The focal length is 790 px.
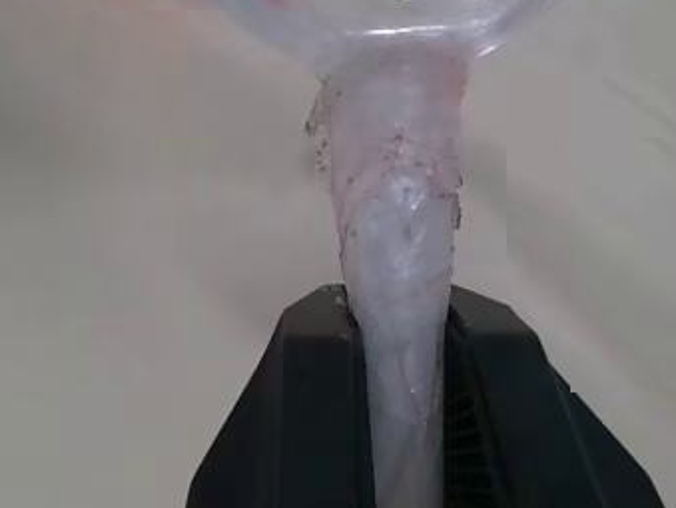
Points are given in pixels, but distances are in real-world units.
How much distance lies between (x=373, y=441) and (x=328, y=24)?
0.058m

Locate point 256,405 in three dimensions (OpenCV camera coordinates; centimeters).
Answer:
(-0.7, 1.3, 6.9)

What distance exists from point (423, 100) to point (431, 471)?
0.135 ft

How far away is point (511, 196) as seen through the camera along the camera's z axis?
0.232 m

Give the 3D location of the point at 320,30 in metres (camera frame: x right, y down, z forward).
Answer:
(-0.002, -0.030, 0.106)

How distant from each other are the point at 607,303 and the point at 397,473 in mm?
149

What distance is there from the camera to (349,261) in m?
0.084

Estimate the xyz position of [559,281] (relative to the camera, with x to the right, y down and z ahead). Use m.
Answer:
(0.059, 0.007, 0.212)

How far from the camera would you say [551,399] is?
0.070 m

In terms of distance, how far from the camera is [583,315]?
0.674ft

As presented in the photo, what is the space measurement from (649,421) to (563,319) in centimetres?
3.2

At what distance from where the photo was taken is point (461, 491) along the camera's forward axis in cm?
7.0

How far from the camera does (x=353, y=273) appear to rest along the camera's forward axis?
0.084 metres

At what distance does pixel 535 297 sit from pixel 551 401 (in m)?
0.140

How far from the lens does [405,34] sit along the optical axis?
0.109m

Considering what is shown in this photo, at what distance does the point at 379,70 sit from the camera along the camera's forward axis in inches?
3.73

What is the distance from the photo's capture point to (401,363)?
0.078 metres
